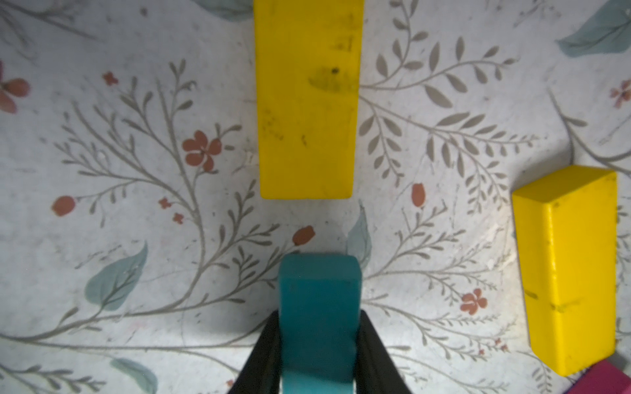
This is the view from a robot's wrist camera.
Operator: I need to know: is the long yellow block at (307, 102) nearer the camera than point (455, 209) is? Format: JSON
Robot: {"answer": true}
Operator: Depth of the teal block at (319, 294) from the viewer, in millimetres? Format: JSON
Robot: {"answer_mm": 75}
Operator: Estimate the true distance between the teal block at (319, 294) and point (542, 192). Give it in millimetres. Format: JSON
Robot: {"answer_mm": 93}
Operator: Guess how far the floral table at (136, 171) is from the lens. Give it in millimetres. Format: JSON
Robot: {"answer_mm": 74}
